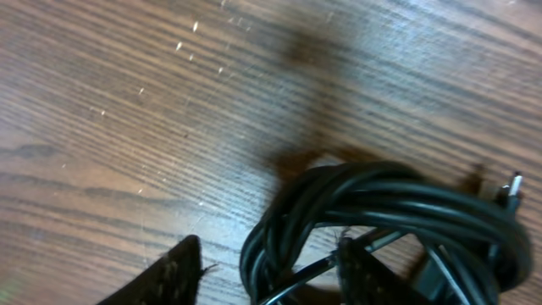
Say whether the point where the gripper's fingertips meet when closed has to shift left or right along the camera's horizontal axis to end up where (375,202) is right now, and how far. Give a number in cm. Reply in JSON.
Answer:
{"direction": "right", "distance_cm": 3.8}

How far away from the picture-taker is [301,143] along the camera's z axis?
11.7 cm

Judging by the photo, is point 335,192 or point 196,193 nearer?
point 335,192

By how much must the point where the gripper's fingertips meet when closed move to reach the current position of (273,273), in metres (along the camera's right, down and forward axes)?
(0.002, 0.019, 0.026)

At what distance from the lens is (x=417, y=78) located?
0.10 metres

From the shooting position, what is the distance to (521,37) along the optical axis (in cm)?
9.3

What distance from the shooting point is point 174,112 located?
123mm

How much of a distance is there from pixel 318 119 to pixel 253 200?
1.88 inches

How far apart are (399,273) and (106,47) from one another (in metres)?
0.17

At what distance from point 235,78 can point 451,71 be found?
8.2 cm

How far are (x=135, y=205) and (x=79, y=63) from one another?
0.07 m

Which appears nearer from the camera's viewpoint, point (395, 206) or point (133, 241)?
point (395, 206)

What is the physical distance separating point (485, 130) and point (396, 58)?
44 millimetres

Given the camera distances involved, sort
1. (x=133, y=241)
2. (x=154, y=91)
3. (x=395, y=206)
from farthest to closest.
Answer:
1. (x=133, y=241)
2. (x=154, y=91)
3. (x=395, y=206)

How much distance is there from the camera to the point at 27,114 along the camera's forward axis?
138 mm

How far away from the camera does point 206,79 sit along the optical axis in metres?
0.12

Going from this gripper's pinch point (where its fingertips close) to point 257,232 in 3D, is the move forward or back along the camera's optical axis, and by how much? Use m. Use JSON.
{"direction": "forward", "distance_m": 0.022}

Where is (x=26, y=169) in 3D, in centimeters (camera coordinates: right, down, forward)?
(-13.3, 0.9, 14.8)

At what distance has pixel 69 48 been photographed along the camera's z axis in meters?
0.12

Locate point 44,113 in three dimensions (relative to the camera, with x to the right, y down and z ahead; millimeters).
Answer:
(-114, -20, 136)

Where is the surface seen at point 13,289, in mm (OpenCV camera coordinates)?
(-169, 89, 179)

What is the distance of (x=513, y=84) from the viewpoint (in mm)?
97

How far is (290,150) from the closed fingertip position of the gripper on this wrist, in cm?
4.3

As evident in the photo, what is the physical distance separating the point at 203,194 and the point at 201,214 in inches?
0.45

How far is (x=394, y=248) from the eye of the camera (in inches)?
4.81

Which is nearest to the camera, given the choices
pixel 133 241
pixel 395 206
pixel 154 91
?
pixel 395 206

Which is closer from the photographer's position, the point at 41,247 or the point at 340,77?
the point at 340,77
